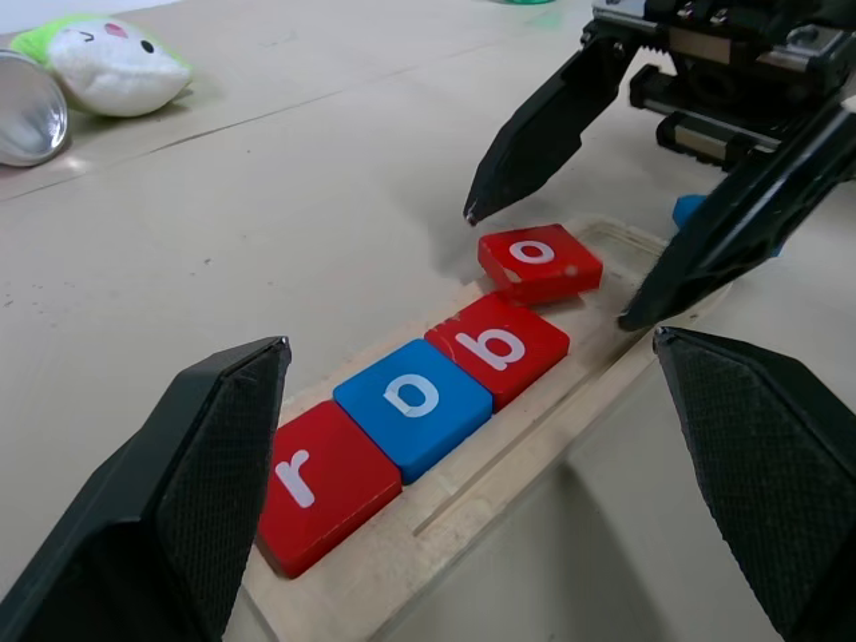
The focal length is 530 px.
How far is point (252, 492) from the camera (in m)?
0.081
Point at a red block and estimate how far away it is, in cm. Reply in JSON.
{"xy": [500, 341], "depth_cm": 15.1}
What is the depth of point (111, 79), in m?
0.270
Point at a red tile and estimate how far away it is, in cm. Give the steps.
Position in the image: (537, 264)
Edge pixels: (487, 272), (596, 257)
Size in the image = sqrt((596 - 487)^2 + (272 - 257)^2) = 110 px
True size ≈ 3.5 cm
Depth = focal length * true size / size in the image = 530 * 3.5 / 110 = 16.9 cm
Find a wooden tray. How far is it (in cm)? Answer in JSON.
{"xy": [361, 585], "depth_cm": 10.8}
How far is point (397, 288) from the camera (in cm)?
18.3
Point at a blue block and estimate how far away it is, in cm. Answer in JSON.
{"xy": [415, 401], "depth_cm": 13.6}
